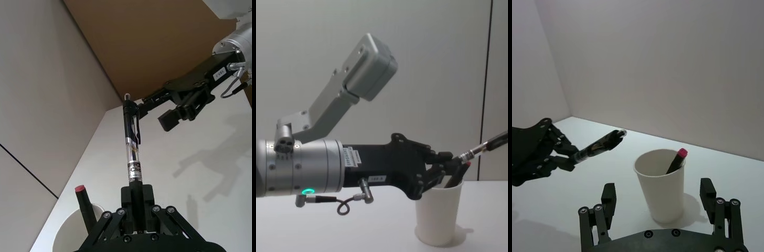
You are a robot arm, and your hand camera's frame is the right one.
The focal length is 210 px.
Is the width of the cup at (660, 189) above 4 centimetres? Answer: Yes.
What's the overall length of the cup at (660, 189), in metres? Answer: 0.131
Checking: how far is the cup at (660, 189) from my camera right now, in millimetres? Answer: 322
